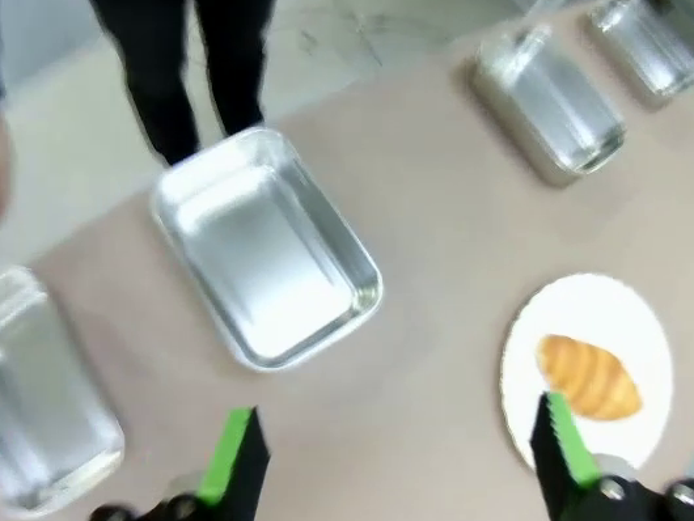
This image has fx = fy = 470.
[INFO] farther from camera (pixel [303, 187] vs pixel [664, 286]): pixel [664, 286]
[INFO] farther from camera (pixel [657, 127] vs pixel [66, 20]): pixel [66, 20]
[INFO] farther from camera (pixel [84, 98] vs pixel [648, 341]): pixel [84, 98]
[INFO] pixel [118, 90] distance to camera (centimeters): 142.7
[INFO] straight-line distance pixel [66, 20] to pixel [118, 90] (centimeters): 49.7
